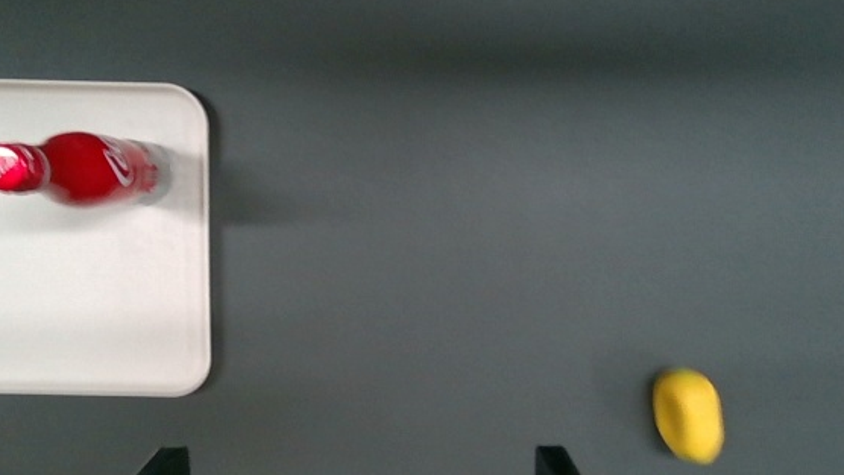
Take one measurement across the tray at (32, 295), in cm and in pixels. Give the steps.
Real span ≈ 27.2 cm
Edges: (55, 82), (55, 392)
Apparent span = 392 − 82 = 310 px
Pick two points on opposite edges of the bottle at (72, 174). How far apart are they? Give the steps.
Real span ≈ 4.8 cm
Edges: (72, 132), (72, 204)
Apparent span = 204 − 132 = 72 px
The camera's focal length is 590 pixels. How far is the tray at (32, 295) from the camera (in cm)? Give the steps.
Depth = focal length × real span ÷ apparent span = 590 × 27.2 ÷ 310 = 51.8 cm
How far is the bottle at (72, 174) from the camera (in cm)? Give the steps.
Depth = focal length × real span ÷ apparent span = 590 × 4.8 ÷ 72 = 39.3 cm
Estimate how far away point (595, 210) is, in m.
0.524
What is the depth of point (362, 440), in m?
0.538
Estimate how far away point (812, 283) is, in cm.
54.0
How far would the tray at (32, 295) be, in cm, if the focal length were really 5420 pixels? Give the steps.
Depth = focal length × real span ÷ apparent span = 5420 × 27.2 ÷ 310 = 475.6 cm
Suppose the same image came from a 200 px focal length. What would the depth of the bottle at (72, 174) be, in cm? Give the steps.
Depth = focal length × real span ÷ apparent span = 200 × 4.8 ÷ 72 = 13.3 cm
